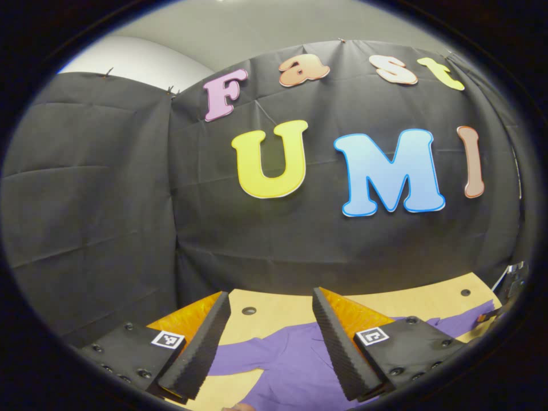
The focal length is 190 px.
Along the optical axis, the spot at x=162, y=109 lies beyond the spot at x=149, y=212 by 15.1 cm.
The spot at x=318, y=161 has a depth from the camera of 70.0 cm.
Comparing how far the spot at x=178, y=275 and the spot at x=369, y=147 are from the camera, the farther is the spot at x=178, y=275.
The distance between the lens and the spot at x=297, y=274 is 73.0 cm.
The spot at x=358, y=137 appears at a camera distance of 61.3 cm.
